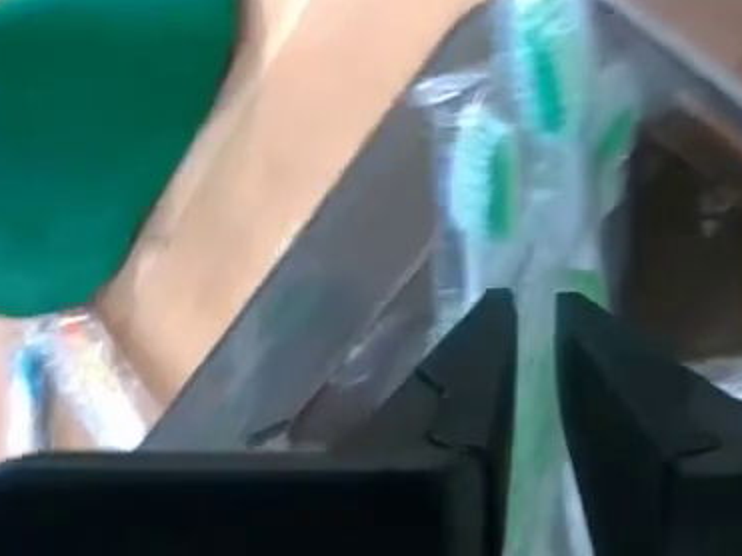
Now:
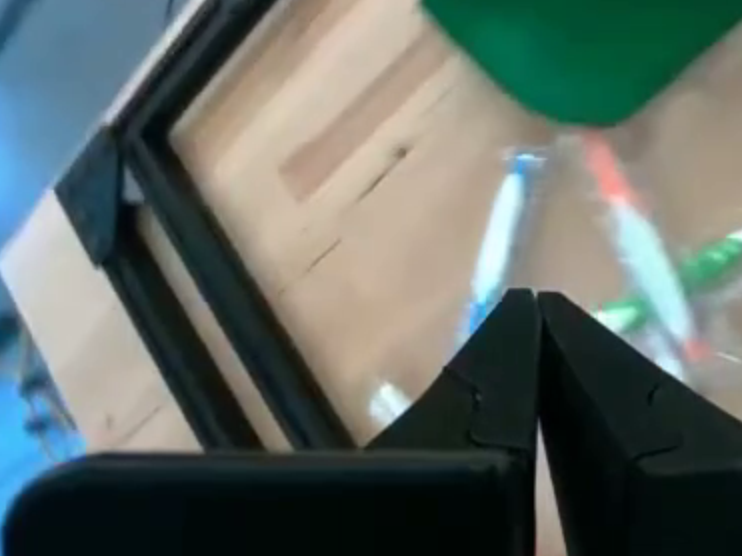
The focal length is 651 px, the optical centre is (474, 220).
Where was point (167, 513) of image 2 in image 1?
on the gripper
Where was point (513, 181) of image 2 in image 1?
[25, 378]
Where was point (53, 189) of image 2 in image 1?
out of view
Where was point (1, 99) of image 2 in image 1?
out of view
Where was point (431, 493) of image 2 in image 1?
on the gripper
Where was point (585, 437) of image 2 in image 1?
on the gripper
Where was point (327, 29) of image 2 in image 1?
out of view
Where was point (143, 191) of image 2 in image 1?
out of view
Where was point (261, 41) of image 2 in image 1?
out of view
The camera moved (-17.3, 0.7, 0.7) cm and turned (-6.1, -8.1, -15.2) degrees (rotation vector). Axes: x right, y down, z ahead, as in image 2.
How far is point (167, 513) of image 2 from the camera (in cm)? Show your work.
Match in image 1: it moves with the camera, so can't triangulate
Estimated depth: about 3.4 cm
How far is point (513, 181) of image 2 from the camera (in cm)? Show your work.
Match in image 1: (25, 378)
Lens distortion: small
Corrected for the turn = (25, 378) rotated by (6.1, 8.1, 15.2) degrees = (138, 197)
Parallax in x = 138 - 513 = -375 px
Pixels from centre = 138 - 474 = -336 px
Depth = (focal length * move right - pixels from centre * move ahead) / parallax = (651 * (-17.3) - (-336) * 0.7) / (-375) = (-11262.3 - (-235.2)) / (-375) = -11027.1 / (-375) = 29.4 cm
